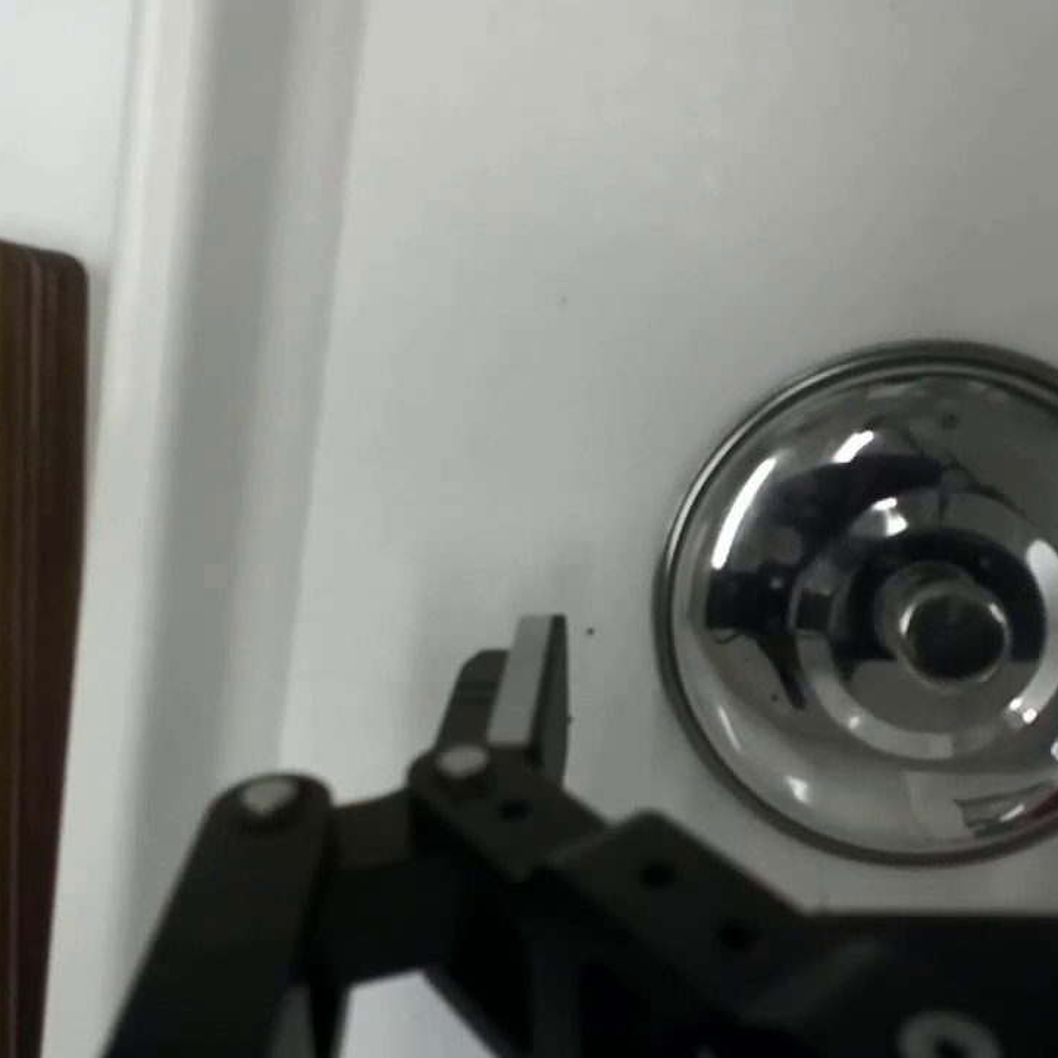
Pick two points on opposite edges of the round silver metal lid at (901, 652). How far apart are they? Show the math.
True span ≈ 9.4 cm
Edges: (830, 846), (1012, 352)
Apparent span = √((1012 − 830)² + (846 − 352)²) = 526 px
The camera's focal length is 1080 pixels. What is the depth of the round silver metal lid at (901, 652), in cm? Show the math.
Depth = focal length × true span ÷ apparent span = 1080 × 9.4 ÷ 526 = 19.3 cm
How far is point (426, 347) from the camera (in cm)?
18.8
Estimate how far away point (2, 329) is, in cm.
17.6
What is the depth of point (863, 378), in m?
0.184
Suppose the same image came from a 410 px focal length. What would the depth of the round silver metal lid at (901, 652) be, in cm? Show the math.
Depth = focal length × true span ÷ apparent span = 410 × 9.4 ÷ 526 = 7.3 cm
